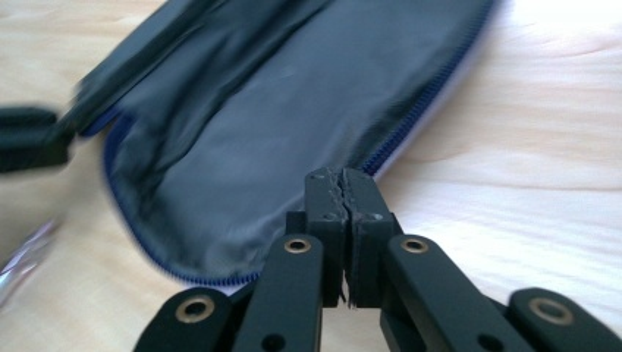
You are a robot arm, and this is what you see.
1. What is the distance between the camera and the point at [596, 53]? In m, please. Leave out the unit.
0.140
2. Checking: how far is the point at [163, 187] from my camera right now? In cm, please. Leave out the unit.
18.5
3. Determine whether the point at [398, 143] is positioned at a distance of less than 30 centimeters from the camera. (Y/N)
Y
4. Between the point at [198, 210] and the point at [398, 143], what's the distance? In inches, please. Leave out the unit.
4.3
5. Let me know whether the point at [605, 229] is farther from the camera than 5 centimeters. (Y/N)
Y
